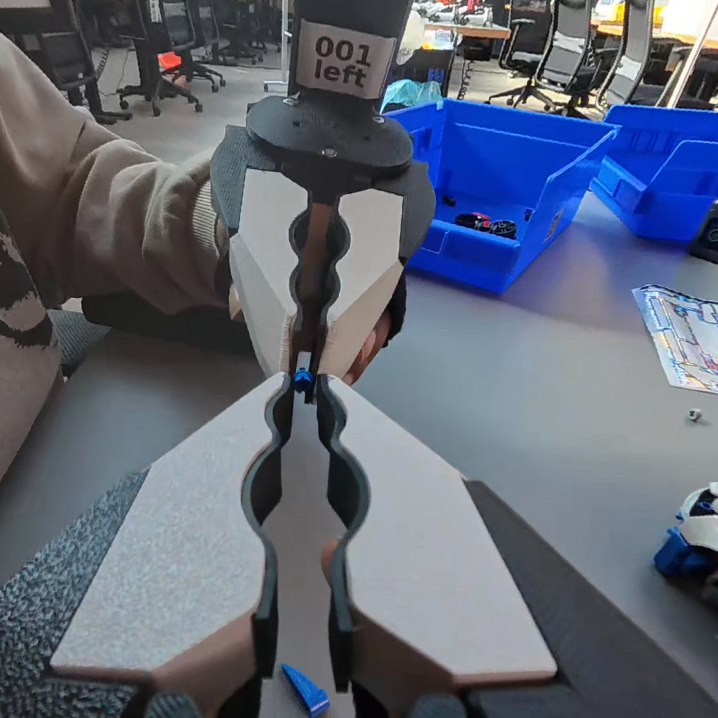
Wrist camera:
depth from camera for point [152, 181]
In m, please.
About 0.361 metres
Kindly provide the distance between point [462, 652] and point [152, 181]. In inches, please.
About 14.7 inches
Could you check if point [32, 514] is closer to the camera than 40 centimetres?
Yes
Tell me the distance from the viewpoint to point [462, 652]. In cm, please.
About 6.3 centimetres
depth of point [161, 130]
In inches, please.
About 156.0 inches
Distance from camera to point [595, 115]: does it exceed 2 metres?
Yes
